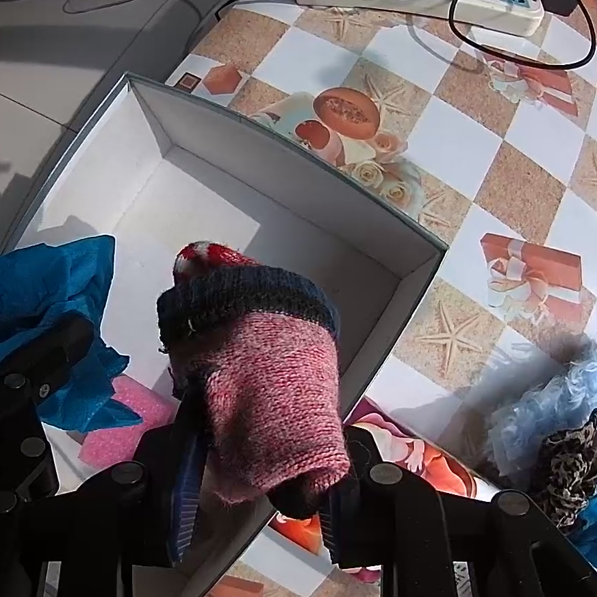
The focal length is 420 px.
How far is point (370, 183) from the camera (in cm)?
28.8
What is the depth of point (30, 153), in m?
0.98
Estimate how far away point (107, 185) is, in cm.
26.7
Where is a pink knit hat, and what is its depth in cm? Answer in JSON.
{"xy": [252, 331], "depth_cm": 8.6}
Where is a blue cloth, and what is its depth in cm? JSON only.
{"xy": [12, 297], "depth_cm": 13.3}
